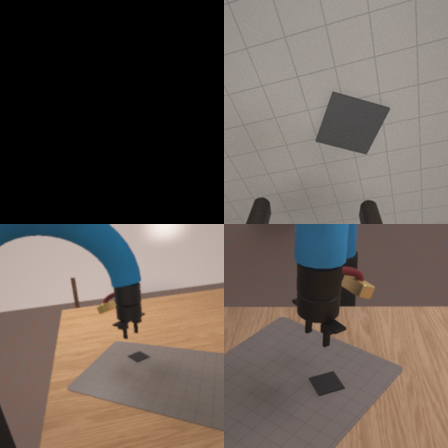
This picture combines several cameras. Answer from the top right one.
Prompt: Is it the case that the tile near x=351, y=123 lies farther from the camera than the spot at x=228, y=56?
A. Yes
B. No
Response: A. Yes

Prompt: Is it the case that the spot at x=408, y=174 lies farther from the camera than the spot at x=321, y=59?
A. Yes
B. No
Response: A. Yes

Prompt: Is it the case that the spot at x=437, y=91 lies farther from the camera than the spot at x=384, y=163?
A. No
B. Yes
Response: A. No

